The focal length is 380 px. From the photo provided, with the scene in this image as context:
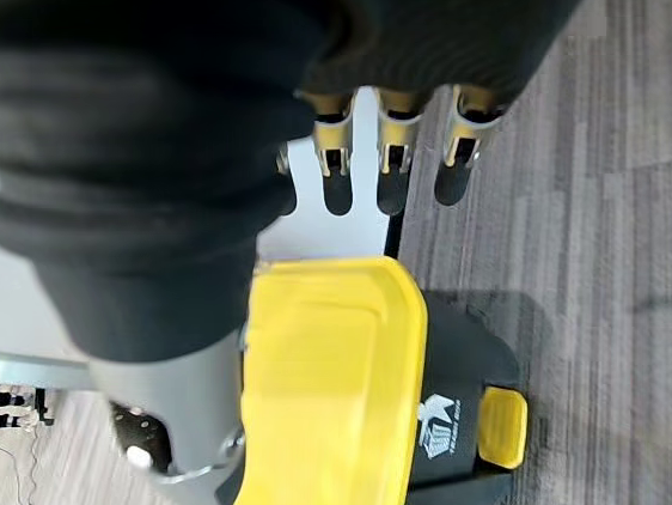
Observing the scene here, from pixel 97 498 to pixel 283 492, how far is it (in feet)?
5.321

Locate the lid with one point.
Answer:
(325, 385)

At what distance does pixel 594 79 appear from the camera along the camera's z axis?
29.10 inches

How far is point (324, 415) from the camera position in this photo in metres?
0.364

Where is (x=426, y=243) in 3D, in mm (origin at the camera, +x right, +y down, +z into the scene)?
(200, -19, 850)

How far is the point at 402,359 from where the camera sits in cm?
33.6

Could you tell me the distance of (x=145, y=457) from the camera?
71 mm

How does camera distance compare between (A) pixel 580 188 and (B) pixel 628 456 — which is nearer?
(B) pixel 628 456

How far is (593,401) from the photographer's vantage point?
0.567m

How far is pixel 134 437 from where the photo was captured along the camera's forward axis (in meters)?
0.070

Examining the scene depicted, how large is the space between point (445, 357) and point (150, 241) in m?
0.445

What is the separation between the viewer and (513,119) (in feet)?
2.682

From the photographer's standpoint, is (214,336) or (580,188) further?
(580,188)

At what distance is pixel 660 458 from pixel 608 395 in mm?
95

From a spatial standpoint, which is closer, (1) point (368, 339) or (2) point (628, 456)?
(1) point (368, 339)

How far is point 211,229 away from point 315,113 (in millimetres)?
30

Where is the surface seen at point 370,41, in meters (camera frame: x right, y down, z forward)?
(0.005, -0.034, 0.065)

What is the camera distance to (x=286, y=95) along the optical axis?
0.200 feet
